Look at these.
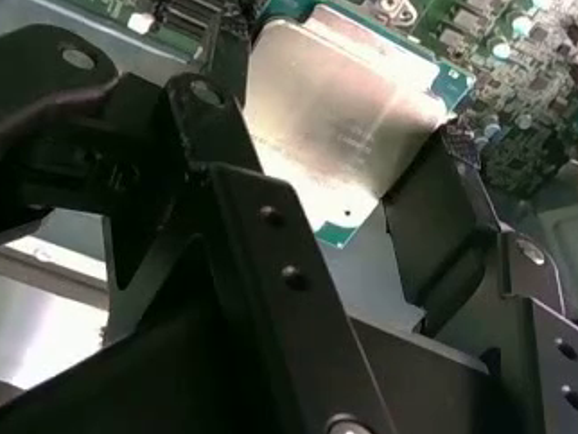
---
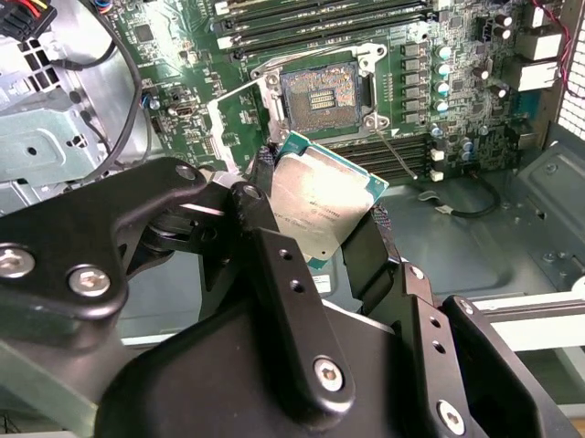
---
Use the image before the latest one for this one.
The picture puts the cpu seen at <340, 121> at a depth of 15.0 cm.
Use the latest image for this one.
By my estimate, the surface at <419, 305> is 9.9 cm from the camera.
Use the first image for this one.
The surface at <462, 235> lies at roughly 13.1 cm from the camera.
